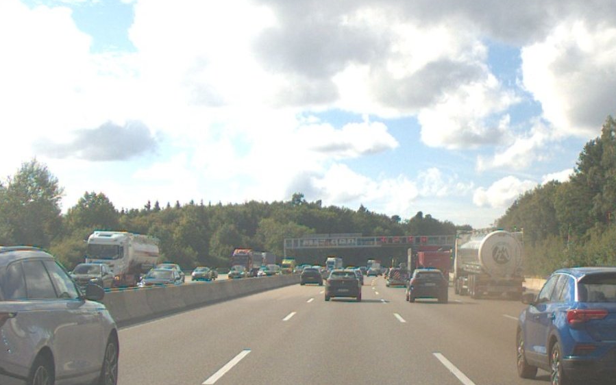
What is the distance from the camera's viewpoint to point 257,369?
16599mm

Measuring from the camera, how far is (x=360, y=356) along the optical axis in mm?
19219

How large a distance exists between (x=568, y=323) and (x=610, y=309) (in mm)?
1472

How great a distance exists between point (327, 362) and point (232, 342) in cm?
515

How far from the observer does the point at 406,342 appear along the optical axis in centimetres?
2310

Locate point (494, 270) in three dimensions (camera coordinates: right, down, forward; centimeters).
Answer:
(945, 375, 5554)

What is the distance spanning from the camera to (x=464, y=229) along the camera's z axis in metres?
68.5

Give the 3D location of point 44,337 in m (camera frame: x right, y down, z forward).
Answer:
(-2.20, 1.16, 9.36)

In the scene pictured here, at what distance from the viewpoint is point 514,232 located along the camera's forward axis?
5599cm

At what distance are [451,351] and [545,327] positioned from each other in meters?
6.31

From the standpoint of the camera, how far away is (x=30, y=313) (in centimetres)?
925

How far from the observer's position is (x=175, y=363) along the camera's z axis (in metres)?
17.9

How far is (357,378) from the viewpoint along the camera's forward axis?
15391 mm

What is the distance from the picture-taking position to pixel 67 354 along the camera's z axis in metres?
10.3

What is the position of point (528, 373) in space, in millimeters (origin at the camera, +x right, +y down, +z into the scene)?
(3269, 2558, 16123)
